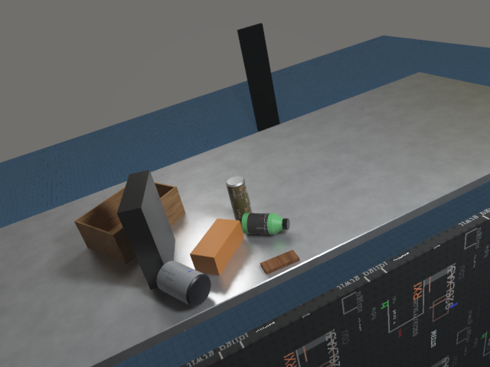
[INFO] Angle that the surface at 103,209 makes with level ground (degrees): 90 deg
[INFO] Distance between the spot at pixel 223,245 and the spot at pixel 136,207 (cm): 23.4 centimeters
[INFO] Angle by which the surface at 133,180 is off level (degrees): 0 deg
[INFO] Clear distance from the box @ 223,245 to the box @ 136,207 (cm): 6.0 centimeters
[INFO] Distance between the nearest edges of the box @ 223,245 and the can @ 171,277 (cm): 2.7 centimeters
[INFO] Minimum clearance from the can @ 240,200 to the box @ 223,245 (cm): 4.8 centimeters
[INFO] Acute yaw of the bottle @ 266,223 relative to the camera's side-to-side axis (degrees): 17 deg
